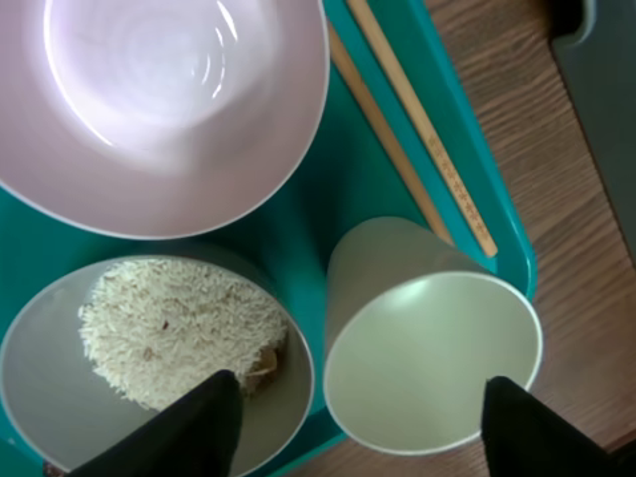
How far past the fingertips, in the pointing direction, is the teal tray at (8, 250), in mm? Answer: 99 mm
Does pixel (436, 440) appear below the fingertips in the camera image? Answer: yes
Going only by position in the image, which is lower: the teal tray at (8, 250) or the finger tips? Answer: the finger tips
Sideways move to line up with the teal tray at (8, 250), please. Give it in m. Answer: 0.158 m to the left
